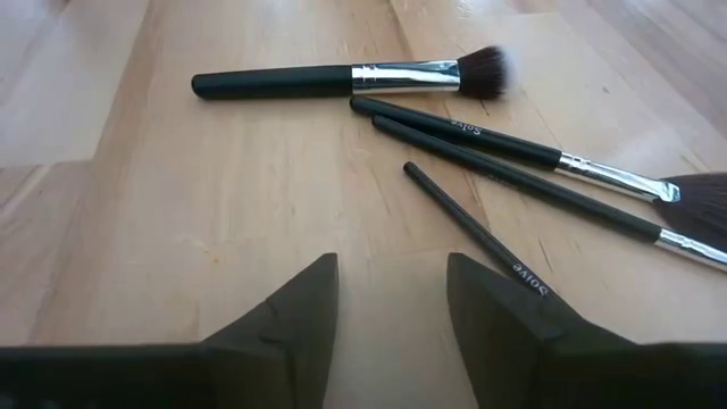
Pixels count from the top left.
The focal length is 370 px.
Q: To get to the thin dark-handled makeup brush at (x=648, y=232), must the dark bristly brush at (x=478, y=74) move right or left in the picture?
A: Right
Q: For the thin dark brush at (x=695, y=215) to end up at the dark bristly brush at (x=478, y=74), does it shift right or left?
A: Left
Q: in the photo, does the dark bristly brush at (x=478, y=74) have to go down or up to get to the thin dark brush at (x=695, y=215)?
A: Down
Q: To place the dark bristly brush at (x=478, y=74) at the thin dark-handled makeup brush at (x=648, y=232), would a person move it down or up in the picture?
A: Down
